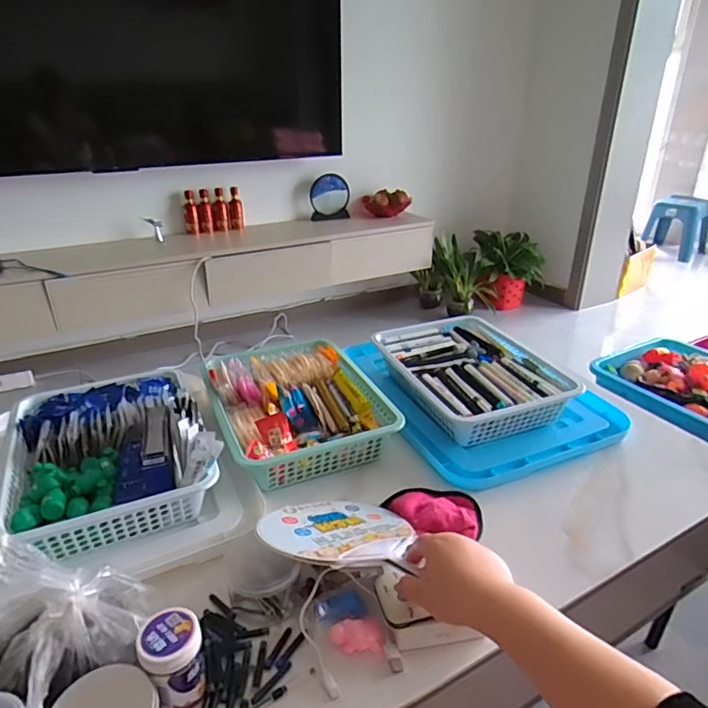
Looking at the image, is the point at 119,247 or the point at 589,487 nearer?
the point at 589,487

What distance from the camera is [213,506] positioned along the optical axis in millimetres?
717

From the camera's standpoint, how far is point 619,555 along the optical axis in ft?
2.119

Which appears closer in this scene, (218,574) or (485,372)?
(218,574)

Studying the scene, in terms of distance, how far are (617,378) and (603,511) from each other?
724mm

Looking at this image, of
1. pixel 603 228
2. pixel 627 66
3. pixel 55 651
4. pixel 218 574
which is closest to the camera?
pixel 55 651

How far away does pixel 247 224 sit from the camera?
2.109 metres

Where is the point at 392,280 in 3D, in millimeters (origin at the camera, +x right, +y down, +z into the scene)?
(182, -343, 2453)

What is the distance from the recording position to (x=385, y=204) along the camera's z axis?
7.517ft

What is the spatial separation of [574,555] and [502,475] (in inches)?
5.76

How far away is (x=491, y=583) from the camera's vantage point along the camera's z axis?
42.9 cm

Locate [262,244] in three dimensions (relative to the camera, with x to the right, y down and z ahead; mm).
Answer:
(-383, -461, 2198)

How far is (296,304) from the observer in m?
2.363

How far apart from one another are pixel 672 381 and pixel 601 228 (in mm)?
1358

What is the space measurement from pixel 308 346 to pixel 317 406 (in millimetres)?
196

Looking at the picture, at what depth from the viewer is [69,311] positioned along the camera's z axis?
66.15 inches

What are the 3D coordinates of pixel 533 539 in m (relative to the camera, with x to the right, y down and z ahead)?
(0.238, 0.246, 0.694)

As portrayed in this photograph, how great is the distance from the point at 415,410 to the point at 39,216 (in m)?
1.536

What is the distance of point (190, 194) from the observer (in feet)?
6.424

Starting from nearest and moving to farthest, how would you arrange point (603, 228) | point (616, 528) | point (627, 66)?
point (616, 528) → point (627, 66) → point (603, 228)

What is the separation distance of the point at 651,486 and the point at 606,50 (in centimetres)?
200.5

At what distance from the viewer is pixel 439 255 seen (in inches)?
91.43

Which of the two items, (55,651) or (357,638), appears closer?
(55,651)
